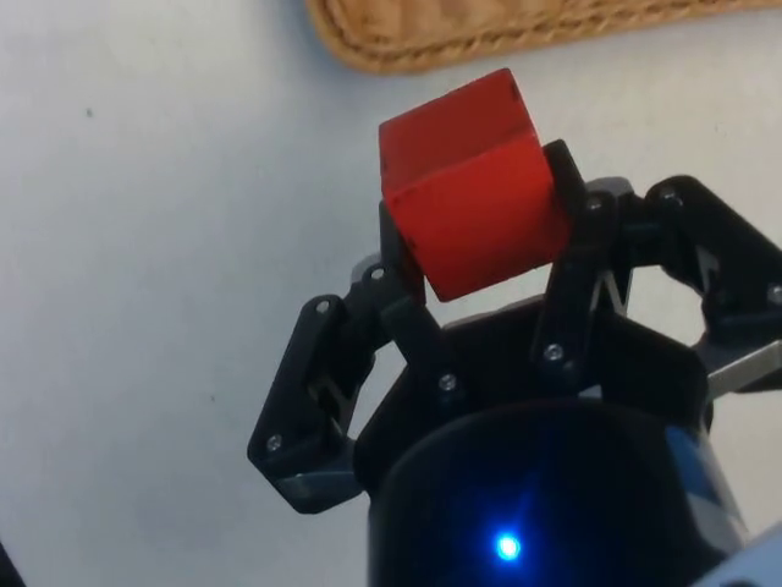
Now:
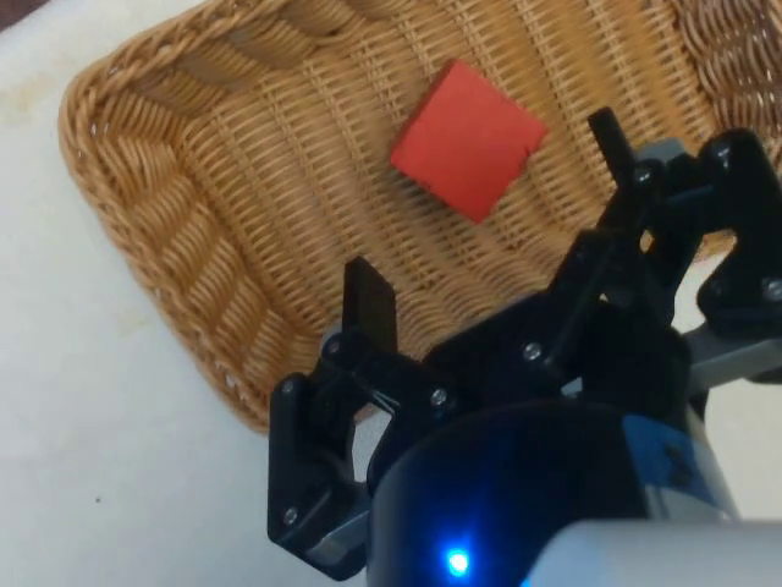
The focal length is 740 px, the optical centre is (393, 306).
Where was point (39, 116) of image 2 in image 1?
out of view
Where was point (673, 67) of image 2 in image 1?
out of view
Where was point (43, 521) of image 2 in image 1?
[23, 120]
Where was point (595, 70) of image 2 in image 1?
out of view
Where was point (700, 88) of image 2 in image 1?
out of view
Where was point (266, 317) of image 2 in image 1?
out of view
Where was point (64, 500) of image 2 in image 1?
[54, 102]
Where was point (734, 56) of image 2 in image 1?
out of view
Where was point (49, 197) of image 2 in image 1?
out of view
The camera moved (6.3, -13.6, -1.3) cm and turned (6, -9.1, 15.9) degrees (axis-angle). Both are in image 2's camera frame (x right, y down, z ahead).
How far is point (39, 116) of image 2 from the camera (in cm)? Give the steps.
Same point in image 1: out of view, so can't triangulate
Depth ≈ 36.8 cm
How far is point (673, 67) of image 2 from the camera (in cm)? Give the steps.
Same point in image 1: out of view, so can't triangulate
Depth ≈ 34.9 cm
